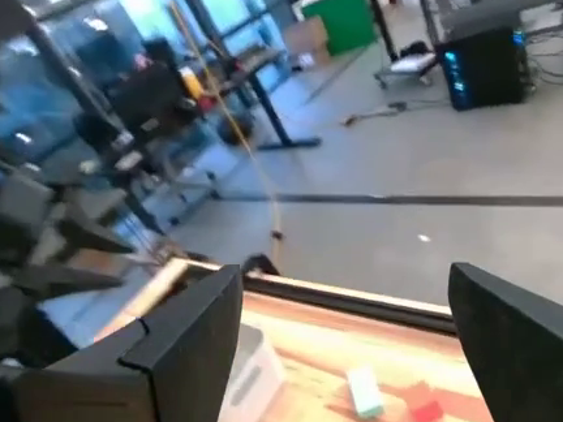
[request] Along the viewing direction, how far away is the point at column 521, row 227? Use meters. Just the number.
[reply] 1.760
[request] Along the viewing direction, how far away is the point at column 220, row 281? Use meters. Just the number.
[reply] 0.094
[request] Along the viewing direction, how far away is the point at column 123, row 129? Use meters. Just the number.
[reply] 2.464
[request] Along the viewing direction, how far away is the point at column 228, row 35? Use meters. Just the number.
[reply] 4.350
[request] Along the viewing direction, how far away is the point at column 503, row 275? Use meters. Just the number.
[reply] 1.605
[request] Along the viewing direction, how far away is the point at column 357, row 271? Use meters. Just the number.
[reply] 2.031
